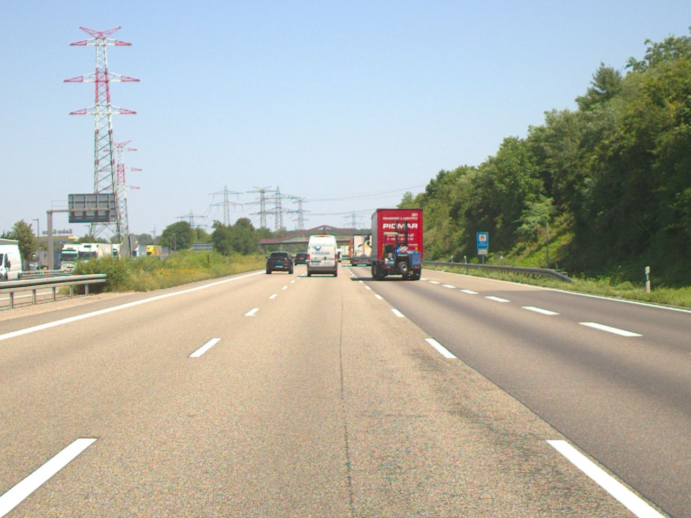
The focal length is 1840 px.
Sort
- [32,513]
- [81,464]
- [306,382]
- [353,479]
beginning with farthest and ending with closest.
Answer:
[306,382] → [81,464] → [353,479] → [32,513]

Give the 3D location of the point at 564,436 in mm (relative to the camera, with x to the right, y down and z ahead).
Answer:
(1857, 1498, 15610)

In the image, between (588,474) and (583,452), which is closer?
(588,474)

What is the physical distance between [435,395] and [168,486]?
8.24 m

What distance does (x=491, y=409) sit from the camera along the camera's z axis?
18.4 meters

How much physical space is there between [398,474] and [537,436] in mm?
3021

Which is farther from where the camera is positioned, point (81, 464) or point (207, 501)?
point (81, 464)

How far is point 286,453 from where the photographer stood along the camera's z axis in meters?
14.3

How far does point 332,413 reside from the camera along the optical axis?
18.0m

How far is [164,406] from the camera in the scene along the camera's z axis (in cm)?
1884

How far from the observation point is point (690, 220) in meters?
73.7

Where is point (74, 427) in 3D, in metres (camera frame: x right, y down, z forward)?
(-2.43, 1.50, 16.48)

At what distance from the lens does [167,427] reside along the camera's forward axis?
16.5 m

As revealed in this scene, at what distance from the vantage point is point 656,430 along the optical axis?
16188 millimetres

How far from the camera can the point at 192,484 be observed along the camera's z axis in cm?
1233

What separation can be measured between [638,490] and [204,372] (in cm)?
1242

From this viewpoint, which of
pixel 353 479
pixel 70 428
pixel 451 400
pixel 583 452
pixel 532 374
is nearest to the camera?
pixel 353 479

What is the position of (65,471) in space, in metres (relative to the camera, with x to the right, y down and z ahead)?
(-1.99, 1.50, 13.06)

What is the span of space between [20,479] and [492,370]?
12745 millimetres

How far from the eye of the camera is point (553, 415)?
58.4 feet

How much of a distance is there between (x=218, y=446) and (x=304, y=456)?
2.63ft

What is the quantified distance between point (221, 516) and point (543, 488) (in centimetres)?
251

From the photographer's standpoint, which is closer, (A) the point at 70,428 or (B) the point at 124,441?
(B) the point at 124,441
